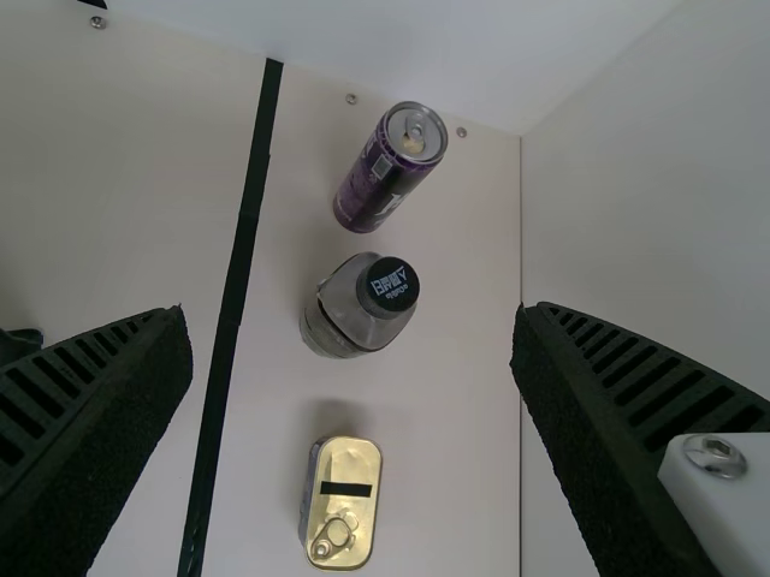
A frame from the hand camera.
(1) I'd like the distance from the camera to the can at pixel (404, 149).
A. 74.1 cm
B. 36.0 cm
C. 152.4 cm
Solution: B
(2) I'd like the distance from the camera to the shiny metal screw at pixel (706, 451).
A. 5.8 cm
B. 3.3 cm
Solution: A
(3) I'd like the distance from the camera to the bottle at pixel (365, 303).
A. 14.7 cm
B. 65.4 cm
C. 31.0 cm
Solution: C
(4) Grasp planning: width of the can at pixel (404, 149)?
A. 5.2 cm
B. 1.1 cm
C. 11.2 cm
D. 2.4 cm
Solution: A
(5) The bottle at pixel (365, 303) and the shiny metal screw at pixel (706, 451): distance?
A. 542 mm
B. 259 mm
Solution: B
